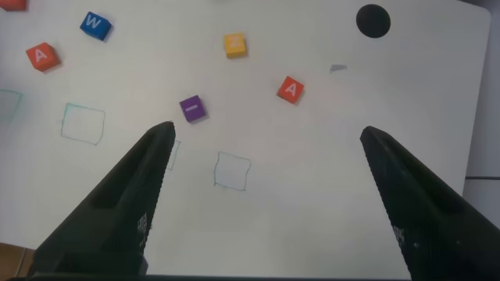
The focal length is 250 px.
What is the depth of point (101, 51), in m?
0.380
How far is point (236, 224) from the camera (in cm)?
37.1
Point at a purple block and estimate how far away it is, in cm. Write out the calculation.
Location: (193, 110)
Edge pixels: (189, 98), (197, 119)
Size in pixels = sqrt((197 - 189)^2 + (119 - 98)^2) = 22 px
Physical size: about 3.1 cm
Distance = focal length * physical size / size in pixels = 250 * 3.1 / 22 = 35.2 cm
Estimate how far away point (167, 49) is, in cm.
38.8
